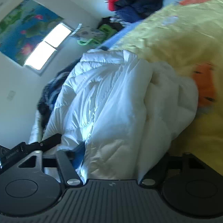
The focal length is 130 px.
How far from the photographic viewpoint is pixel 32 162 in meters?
0.07

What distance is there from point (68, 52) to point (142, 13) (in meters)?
1.53

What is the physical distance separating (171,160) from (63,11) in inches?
113.64

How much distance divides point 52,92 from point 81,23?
2.12 meters

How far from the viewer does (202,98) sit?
0.440ft

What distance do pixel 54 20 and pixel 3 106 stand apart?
1809 millimetres

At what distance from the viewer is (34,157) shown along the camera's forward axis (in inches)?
2.94

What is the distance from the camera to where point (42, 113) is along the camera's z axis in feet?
3.40

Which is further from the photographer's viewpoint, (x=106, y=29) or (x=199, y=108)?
(x=106, y=29)

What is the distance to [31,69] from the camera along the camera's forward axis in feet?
5.85

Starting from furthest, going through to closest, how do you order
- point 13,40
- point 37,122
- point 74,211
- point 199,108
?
point 13,40, point 37,122, point 199,108, point 74,211

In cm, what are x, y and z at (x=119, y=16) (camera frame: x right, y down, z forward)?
(9.0, -107.2, 116.2)

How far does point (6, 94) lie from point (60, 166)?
7.652 feet

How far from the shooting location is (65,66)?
2.07m

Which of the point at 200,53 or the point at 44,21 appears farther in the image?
the point at 44,21

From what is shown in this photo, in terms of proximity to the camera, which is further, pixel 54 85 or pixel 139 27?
pixel 54 85

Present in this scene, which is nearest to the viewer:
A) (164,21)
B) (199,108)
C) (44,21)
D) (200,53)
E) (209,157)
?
(209,157)

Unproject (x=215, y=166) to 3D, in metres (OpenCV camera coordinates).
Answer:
(0.104, 0.054, 0.087)

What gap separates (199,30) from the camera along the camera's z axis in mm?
185

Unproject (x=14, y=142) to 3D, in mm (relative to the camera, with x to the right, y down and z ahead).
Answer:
(-1698, 536, 1734)

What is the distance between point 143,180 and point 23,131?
234.7cm

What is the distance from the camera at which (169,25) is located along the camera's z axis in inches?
11.20

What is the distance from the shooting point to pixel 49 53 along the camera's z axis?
6.311 ft
